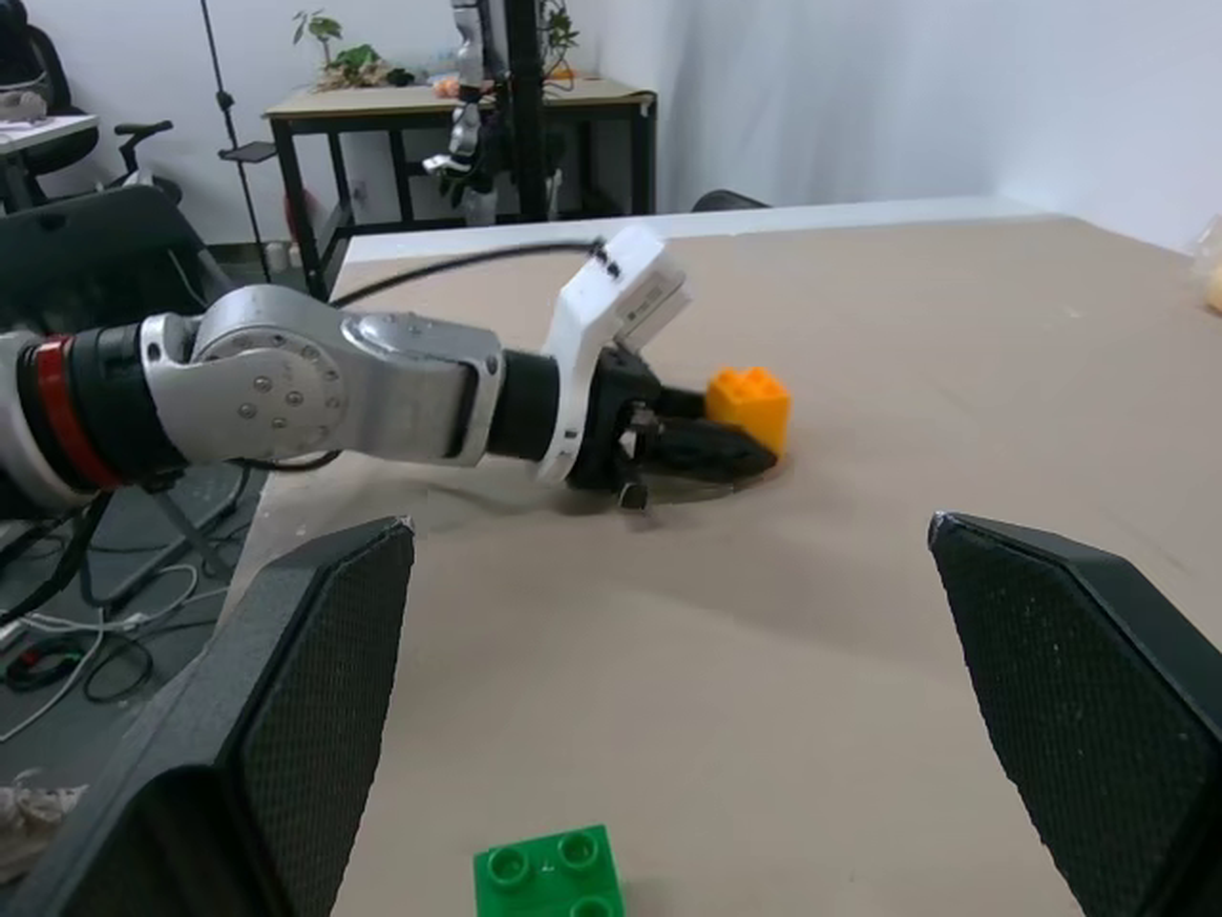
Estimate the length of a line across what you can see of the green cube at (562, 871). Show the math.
Actual span ≈ 3.2 cm
Opposite edges: (474, 871), (617, 871)
Span in pixels = 617 − 474 = 143 px
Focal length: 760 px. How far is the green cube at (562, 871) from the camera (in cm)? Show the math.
Depth = focal length × actual span / span in pixels = 760 × 3.2 / 143 = 17.0 cm
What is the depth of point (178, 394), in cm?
26.6
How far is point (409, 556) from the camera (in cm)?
9.8
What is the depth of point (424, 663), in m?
0.268
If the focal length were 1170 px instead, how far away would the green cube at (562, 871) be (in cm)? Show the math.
Depth = focal length × actual span / span in pixels = 1170 × 3.2 / 143 = 26.2 cm
